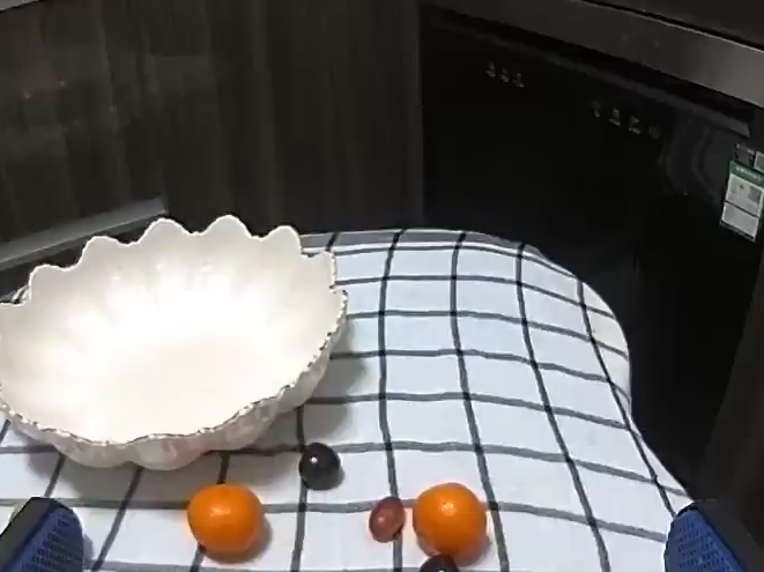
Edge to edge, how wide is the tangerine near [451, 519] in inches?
Approximately 1.6 inches.
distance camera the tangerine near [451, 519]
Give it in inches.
Approximately 14.8 inches.
